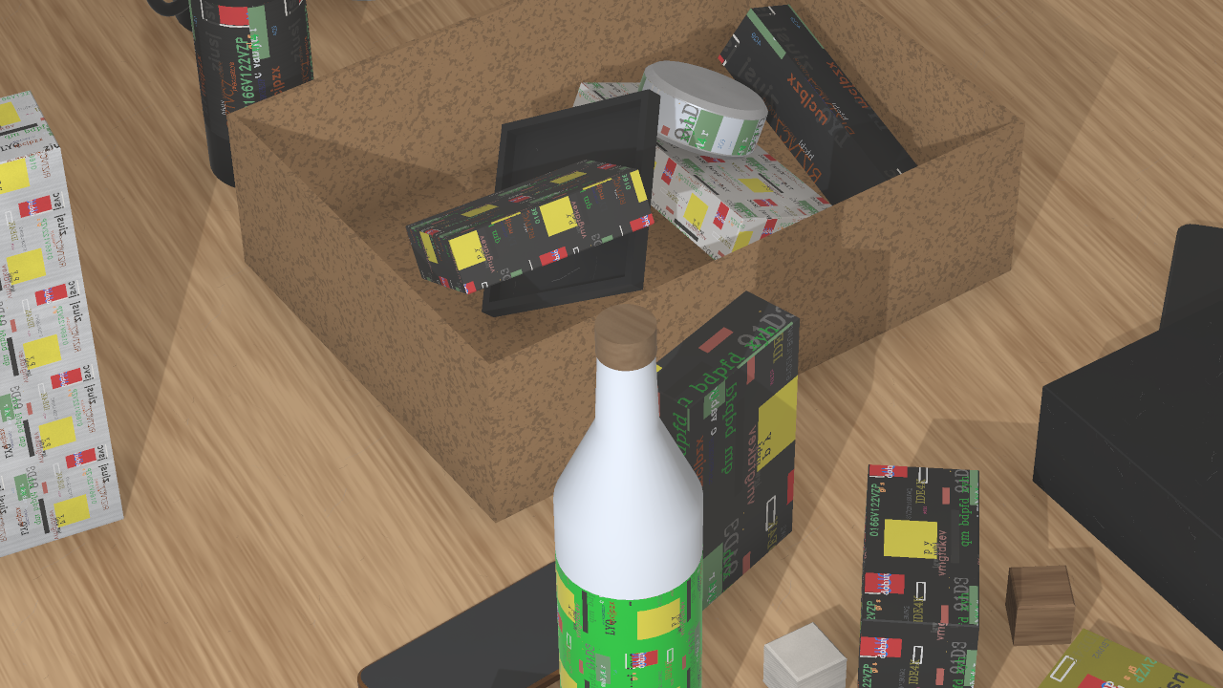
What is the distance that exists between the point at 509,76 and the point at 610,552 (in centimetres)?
58.6

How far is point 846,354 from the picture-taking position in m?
1.856

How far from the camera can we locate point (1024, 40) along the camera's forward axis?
6.918ft

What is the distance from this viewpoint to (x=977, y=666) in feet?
5.426

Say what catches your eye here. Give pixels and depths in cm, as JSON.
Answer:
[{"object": "box", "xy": [920, 578], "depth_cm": 159.6}]

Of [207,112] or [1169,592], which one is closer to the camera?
[1169,592]

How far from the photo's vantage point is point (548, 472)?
1749 millimetres

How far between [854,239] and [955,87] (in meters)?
0.145

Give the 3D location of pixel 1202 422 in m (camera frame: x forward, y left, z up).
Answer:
(1.689, -0.338, -0.045)

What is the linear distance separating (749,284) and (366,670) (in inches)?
13.00

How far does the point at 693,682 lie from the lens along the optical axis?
5.109ft

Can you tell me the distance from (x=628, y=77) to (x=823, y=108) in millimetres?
186

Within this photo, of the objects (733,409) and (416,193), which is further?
(416,193)

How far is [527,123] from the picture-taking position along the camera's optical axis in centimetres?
189.8

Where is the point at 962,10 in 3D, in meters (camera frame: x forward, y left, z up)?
(2.139, -0.255, 0.242)

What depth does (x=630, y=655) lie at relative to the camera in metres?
1.516

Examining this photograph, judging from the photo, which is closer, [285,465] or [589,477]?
[589,477]

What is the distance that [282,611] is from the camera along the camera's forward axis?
1694 mm
